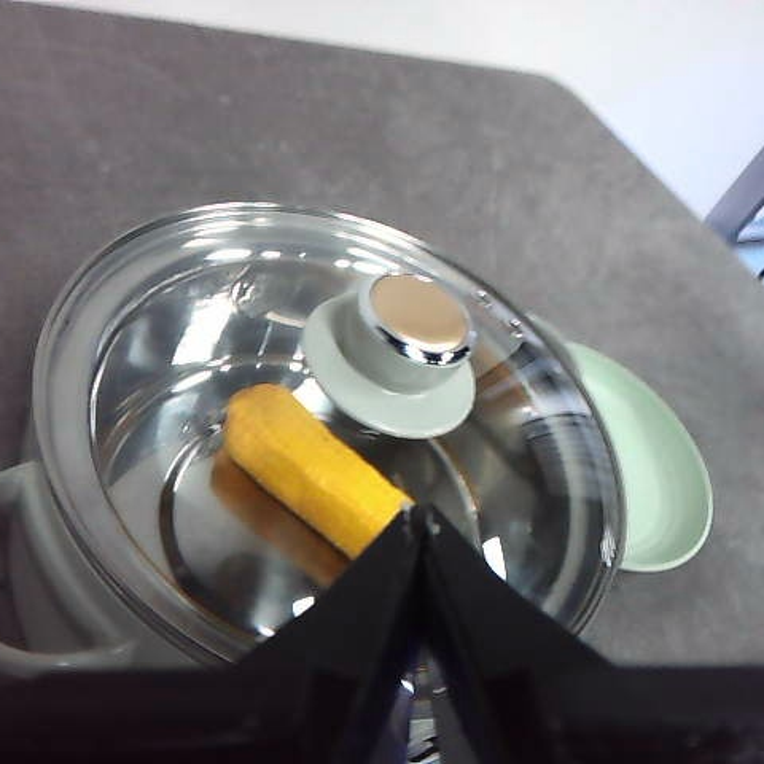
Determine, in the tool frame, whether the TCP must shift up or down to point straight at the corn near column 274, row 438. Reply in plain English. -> For pointing at the corn near column 274, row 438, the required vertical shift in gripper coordinates is down.
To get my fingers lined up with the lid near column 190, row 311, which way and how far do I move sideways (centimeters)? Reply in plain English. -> For the fingers to line up with the lid near column 190, row 311, the hand should shift 10.5 cm left.
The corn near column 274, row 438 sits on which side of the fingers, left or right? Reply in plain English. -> To bring the tool in line with the corn near column 274, row 438, nudge it left.
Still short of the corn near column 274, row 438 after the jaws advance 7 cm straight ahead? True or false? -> true
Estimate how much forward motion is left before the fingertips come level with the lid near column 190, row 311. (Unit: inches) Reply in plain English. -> The axial distance from the jaws to the lid near column 190, row 311 is 8.1 in.
